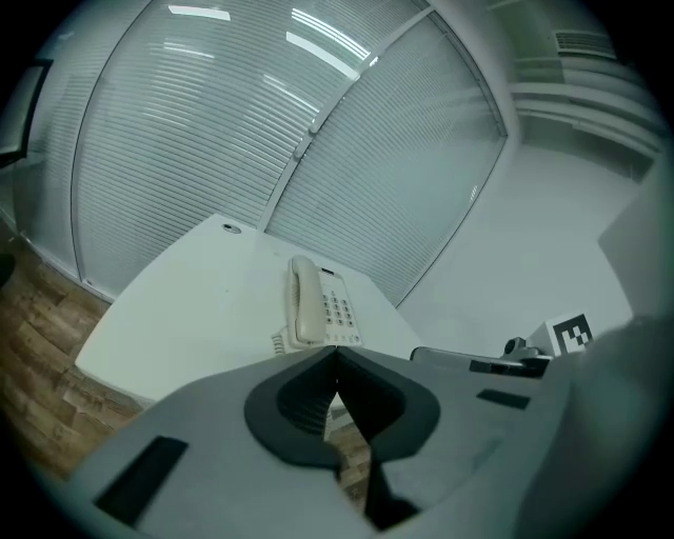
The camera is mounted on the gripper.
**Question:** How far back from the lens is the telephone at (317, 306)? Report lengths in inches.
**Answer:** Approximately 10.7 in.

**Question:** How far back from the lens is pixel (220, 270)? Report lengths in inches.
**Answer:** Approximately 11.5 in.

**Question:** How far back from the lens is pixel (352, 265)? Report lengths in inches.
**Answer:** Approximately 34.3 in.

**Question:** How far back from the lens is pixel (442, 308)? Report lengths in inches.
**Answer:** Approximately 37.8 in.

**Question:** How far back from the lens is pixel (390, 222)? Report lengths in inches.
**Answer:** Approximately 31.7 in.

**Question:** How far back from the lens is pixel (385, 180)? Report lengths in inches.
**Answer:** Approximately 26.5 in.

